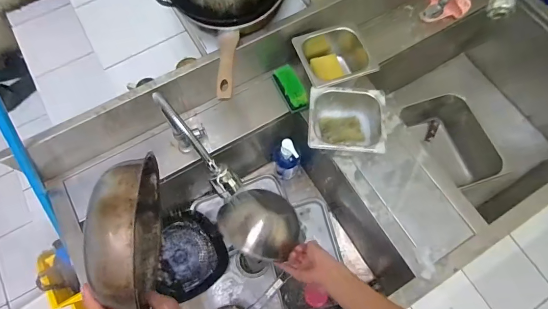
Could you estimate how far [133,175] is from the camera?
39.5cm

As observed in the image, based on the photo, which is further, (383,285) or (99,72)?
(99,72)

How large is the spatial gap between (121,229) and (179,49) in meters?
0.931

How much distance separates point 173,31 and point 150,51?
108 millimetres

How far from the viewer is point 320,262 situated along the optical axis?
0.618 m

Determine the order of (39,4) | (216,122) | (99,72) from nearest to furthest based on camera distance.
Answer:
(216,122) → (99,72) → (39,4)

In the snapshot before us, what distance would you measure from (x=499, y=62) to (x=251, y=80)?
0.949 metres

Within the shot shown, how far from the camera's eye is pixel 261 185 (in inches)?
41.88

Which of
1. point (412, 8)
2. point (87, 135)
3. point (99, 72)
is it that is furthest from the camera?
point (99, 72)

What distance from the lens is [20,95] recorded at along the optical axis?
1601mm

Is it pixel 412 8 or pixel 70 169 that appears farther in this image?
pixel 412 8

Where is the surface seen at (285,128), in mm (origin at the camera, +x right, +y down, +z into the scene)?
(35, -77, 971)

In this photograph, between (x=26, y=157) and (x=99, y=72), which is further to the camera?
(x=99, y=72)

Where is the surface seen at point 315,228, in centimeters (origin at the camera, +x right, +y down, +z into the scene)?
(12.8, 22.7, 98.1)

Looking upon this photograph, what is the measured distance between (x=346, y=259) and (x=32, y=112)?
5.460 ft

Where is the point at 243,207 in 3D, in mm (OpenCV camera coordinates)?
(-63, 110, 665)

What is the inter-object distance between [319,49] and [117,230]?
74.8 centimetres

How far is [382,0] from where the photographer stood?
1044 mm

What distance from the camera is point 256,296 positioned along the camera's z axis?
972 millimetres

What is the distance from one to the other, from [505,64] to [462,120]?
32.2cm

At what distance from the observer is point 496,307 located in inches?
57.77

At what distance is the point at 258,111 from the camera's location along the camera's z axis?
1035 mm

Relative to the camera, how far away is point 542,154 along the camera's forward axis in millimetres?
1131
